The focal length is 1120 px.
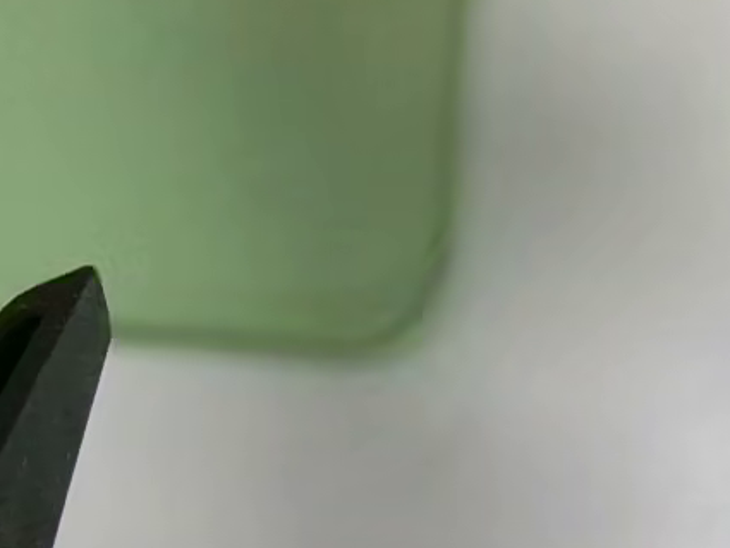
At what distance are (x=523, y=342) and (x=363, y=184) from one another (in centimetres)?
6.8

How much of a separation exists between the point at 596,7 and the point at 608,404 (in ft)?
0.38

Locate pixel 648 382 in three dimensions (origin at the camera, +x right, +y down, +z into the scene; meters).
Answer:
(0.083, 0.032, 0.319)

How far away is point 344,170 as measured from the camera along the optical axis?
1.131ft

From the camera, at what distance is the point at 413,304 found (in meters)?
0.34

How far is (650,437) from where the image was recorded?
0.32m

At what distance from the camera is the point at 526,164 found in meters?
0.33

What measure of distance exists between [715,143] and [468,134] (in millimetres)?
72

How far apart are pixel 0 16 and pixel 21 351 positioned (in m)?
0.30

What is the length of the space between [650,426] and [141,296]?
164 mm

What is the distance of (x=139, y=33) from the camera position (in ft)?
1.20

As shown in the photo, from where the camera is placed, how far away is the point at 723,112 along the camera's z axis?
31.6cm

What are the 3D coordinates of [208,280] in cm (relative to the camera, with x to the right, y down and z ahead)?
(-4.8, 0.3, 35.6)

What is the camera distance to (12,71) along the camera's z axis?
0.38 metres

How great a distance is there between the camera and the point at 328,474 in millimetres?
344

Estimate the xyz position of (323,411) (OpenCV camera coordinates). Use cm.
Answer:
(-1.2, 4.3, 34.6)

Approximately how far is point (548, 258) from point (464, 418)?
54 mm

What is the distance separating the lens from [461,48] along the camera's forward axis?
0.34m
